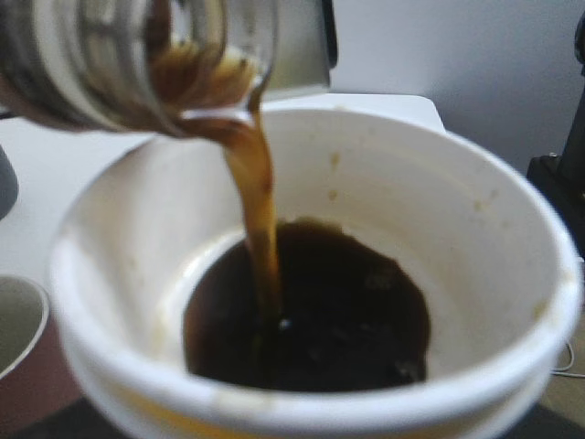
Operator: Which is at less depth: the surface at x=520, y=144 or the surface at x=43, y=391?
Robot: the surface at x=43, y=391
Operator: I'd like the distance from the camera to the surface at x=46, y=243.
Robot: about 38.2 centimeters
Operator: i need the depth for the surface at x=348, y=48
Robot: about 63.1 centimeters
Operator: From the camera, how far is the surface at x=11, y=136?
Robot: about 53.7 centimeters
